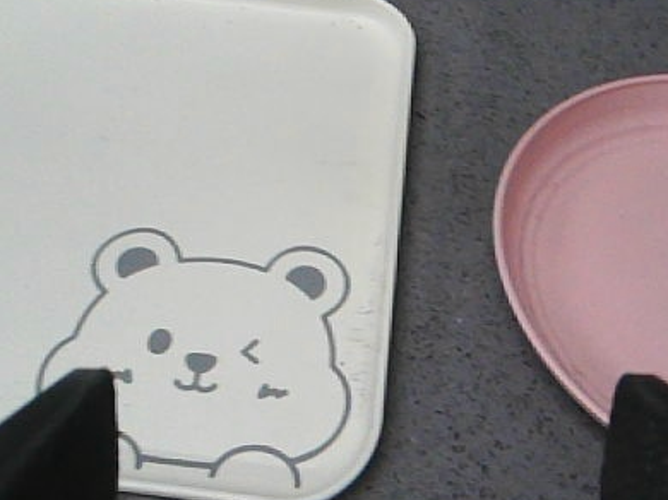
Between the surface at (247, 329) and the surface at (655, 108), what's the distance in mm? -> ~213 mm
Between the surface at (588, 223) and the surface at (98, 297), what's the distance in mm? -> ~206 mm
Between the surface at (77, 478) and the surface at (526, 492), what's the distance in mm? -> ~231 mm
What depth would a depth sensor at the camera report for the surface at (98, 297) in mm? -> ~342 mm
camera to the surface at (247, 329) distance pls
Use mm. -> ~334 mm
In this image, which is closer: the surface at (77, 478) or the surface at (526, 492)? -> the surface at (77, 478)
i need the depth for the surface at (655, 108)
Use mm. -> ~386 mm
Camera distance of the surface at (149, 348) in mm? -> ~330 mm
